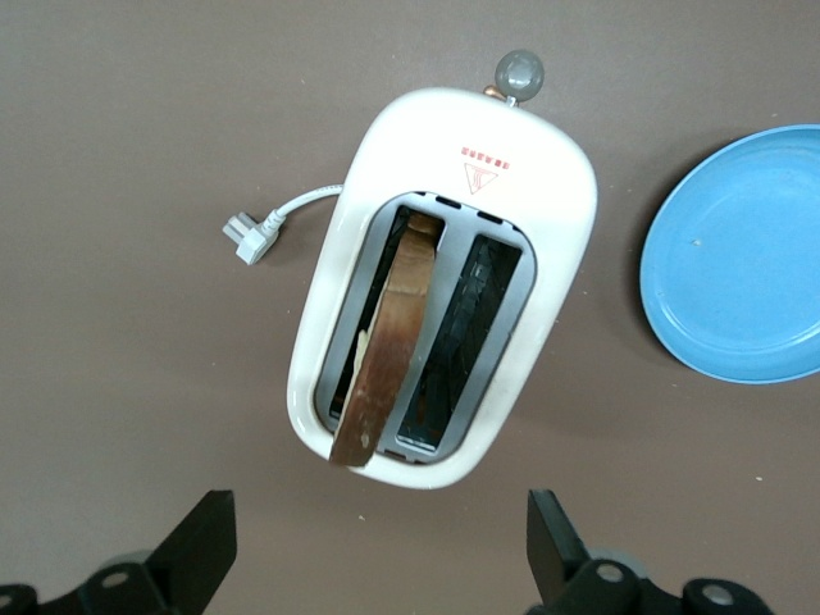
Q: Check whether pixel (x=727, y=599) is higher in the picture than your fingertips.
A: no
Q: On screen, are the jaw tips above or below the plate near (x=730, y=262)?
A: below
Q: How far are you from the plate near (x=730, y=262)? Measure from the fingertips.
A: roughly 0.36 metres
